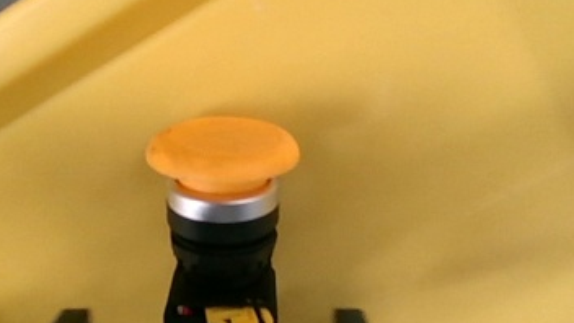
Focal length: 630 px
the orange-yellow-capped button seen at (219, 155) physical width (m) = 0.037
